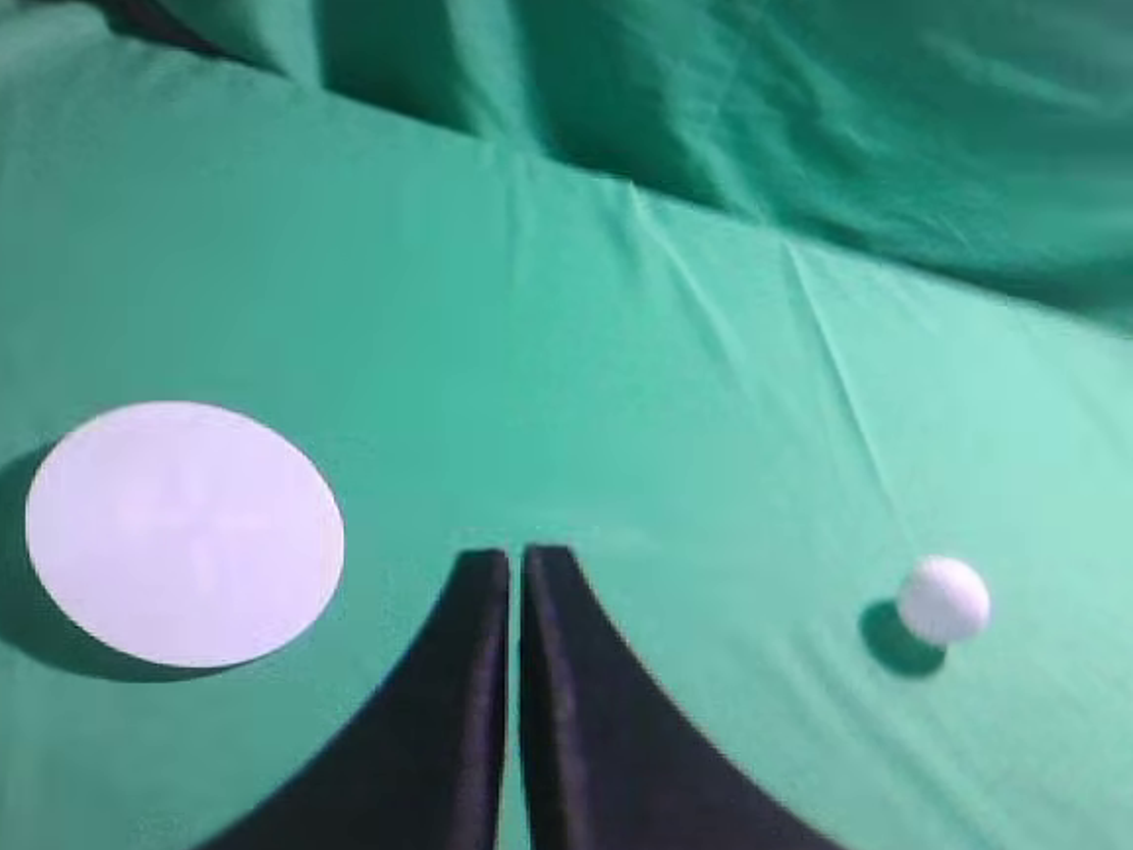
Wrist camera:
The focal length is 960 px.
i need the depth for the ball
[A] 0.254 metres
[B] 0.087 metres
[C] 0.434 metres
[D] 0.149 metres
=> C
Quick check: width of the round white plate?
[A] 0.203 metres
[B] 0.115 metres
[C] 0.634 metres
[D] 0.359 metres
=> B
Which has the larger depth value, the round white plate or the backdrop folds?
[A] the round white plate
[B] the backdrop folds
=> B
Estimate the real-world distance between the round white plate seen at (185, 531) and the backdrop folds seen at (701, 67).
[A] 0.111 metres
[B] 0.506 metres
[C] 0.237 metres
=> B
